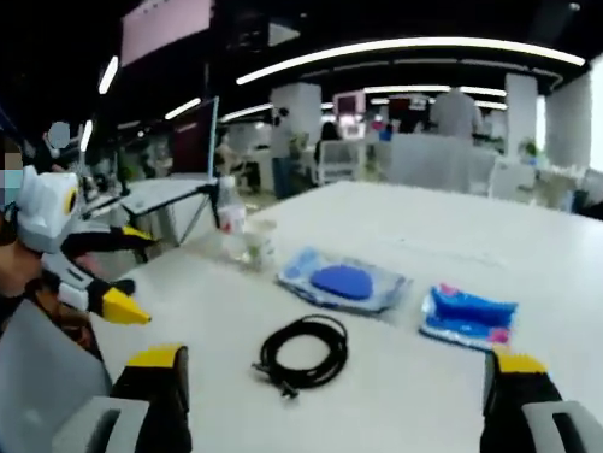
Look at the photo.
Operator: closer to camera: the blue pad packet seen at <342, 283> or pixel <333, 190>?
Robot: blue pad packet seen at <342, 283>
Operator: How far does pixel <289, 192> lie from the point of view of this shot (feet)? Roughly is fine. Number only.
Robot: 13
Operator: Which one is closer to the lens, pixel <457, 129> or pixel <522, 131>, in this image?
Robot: pixel <457, 129>
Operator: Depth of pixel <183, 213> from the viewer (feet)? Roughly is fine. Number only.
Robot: 6
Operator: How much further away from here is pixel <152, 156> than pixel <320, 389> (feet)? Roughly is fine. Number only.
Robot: 15
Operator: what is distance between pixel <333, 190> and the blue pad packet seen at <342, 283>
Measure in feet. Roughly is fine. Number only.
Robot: 2
